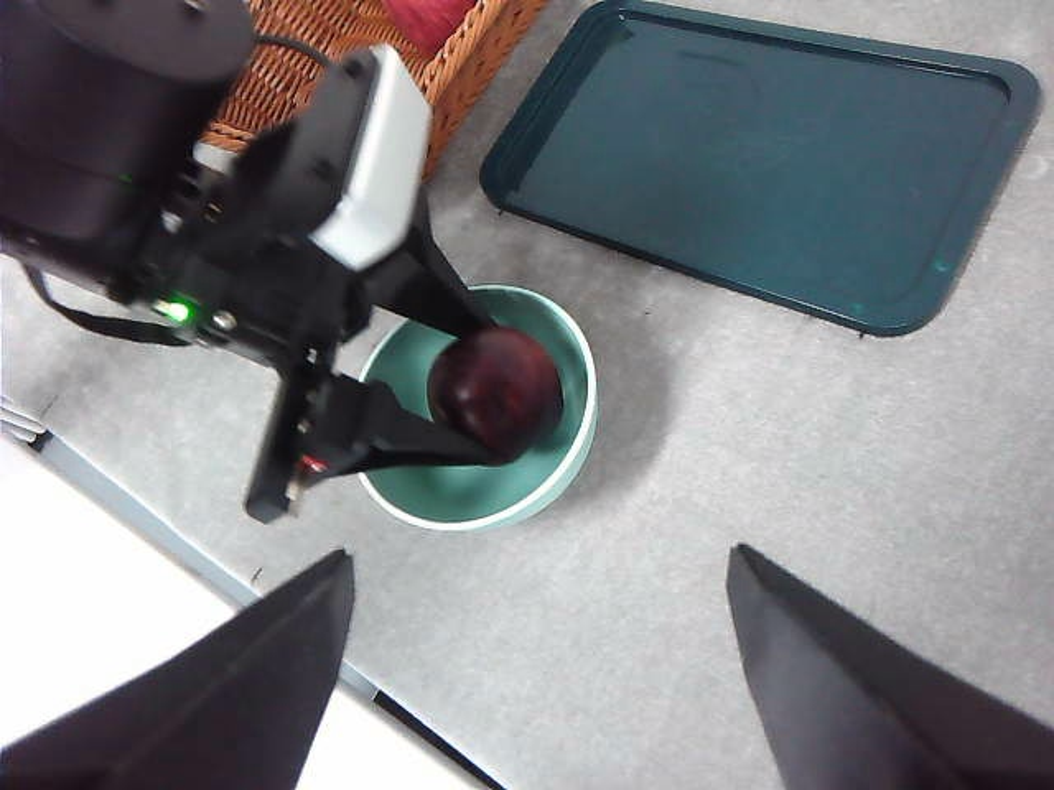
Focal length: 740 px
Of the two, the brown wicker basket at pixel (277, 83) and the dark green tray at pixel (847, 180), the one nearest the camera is the dark green tray.
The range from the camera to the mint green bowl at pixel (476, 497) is 0.357 metres.
